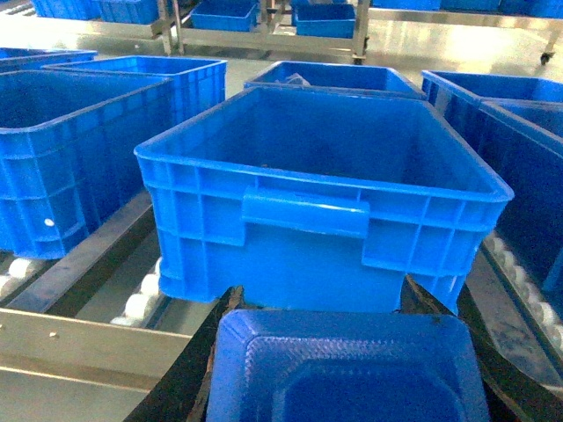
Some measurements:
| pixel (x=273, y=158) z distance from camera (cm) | 70.5 |
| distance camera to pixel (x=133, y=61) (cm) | 106.1 |
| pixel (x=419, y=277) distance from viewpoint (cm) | 30.9 |
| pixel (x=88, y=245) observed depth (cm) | 42.7 |
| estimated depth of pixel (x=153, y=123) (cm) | 63.9 |
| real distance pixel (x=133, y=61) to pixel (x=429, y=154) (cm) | 94.9 |
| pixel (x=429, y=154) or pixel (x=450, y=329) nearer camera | pixel (x=450, y=329) |
